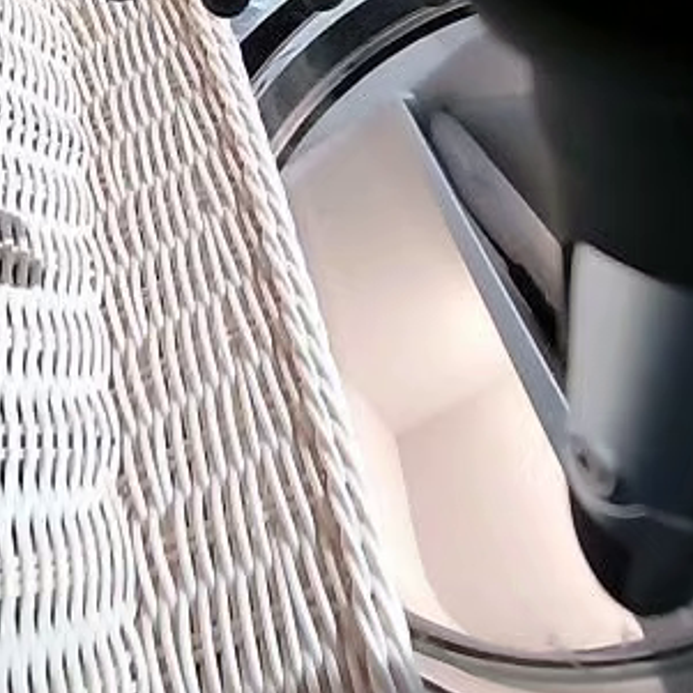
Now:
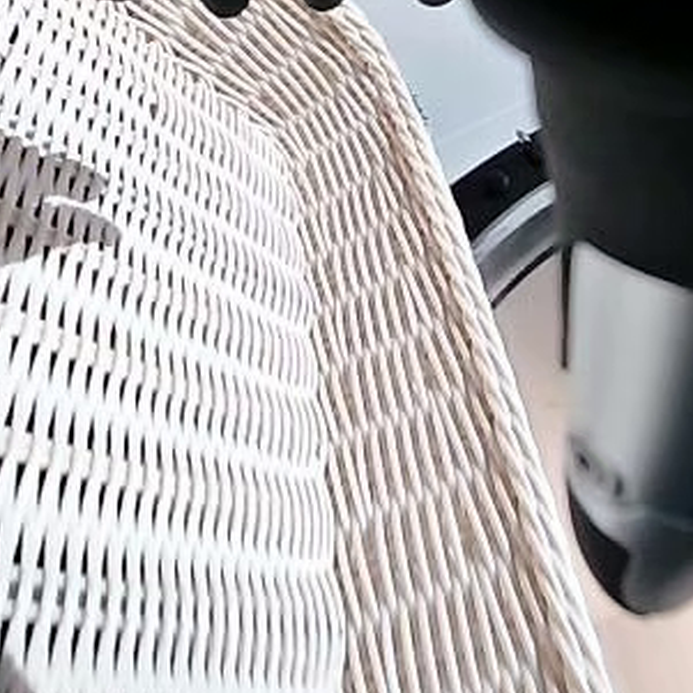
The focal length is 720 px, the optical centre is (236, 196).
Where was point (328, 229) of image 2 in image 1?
[107, 69]
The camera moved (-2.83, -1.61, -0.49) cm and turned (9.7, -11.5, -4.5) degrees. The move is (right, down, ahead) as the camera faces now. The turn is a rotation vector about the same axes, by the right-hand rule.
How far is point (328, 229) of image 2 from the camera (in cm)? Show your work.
In image 1: (107, 69)
Lens distortion: small
Without the rotation = (107, 69) rotated by (-9.7, 11.5, 4.5) degrees = (259, 190)
Disparity in x = 259 − 328 = -69 px
Pixels from centre = 259 − 236 = 23 px
Depth = (focal length × move right − pixels from centre × move ahead) ÷ disparity = (720 × (-2.83) − 23 × (-0.49)) ÷ (-69) = (-2037.6 − (-11.27)) ÷ (-69) = -2026.33 ÷ (-69) = 29.4 cm
